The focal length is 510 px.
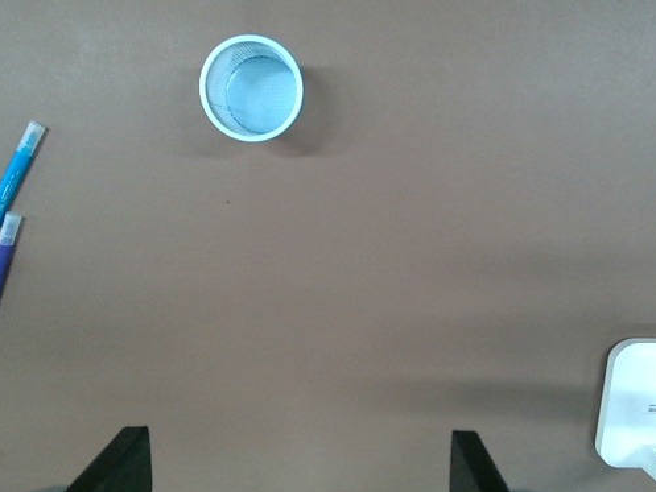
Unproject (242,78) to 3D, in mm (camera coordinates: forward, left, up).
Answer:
(537, 89, 175)

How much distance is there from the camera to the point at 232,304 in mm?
596

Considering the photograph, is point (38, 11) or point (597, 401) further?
point (597, 401)

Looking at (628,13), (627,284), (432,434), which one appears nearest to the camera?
(628,13)

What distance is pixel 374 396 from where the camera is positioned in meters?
0.620

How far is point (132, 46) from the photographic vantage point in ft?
1.764

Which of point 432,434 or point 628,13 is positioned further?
point 432,434

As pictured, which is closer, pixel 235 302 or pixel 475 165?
pixel 475 165

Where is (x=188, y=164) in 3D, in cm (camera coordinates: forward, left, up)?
(56.3, 15.3, 8.9)

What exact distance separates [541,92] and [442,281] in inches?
9.10

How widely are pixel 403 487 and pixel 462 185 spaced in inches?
15.39

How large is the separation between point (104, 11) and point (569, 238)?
55.8cm

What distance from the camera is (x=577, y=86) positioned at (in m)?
0.539

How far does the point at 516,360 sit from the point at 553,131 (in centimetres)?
27.1

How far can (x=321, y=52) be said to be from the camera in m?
0.536

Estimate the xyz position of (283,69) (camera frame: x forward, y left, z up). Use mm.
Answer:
(533, 46, 183)

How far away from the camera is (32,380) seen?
621mm

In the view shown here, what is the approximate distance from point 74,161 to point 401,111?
0.360 metres

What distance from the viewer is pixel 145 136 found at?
1.829 ft

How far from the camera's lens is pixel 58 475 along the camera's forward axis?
0.650 meters

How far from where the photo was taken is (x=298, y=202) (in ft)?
1.871

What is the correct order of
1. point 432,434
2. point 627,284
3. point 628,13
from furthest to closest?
point 432,434 > point 627,284 > point 628,13

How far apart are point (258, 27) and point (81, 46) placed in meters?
0.186
